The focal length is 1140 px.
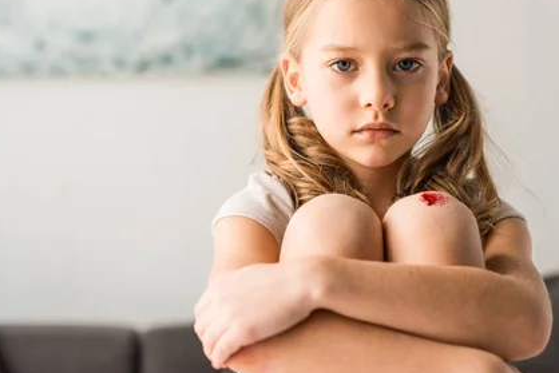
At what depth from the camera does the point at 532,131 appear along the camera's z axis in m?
3.82

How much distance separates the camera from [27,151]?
3812 millimetres

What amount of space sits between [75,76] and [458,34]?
1.29 meters

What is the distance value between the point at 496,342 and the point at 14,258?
2716 mm

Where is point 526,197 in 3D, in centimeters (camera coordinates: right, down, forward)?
(82, 4, 381)

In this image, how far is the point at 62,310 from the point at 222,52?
1028mm

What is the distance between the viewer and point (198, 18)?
12.5 feet

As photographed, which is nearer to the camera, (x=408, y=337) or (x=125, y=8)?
(x=408, y=337)

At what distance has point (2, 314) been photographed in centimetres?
385

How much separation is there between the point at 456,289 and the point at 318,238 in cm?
18

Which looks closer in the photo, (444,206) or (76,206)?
(444,206)

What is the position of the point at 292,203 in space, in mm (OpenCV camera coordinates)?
(18, 25, 1635)

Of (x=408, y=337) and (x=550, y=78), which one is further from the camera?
(x=550, y=78)

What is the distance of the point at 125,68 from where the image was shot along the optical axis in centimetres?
381

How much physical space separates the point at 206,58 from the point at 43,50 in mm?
547

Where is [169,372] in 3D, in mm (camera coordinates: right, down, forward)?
(-323, 543, 3325)

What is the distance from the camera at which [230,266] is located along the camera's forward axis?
4.93 feet

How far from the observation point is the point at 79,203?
3809mm

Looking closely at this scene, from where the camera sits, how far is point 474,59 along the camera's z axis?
3.82 metres

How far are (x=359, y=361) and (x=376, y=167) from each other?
414 mm

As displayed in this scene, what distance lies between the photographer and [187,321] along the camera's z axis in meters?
3.69
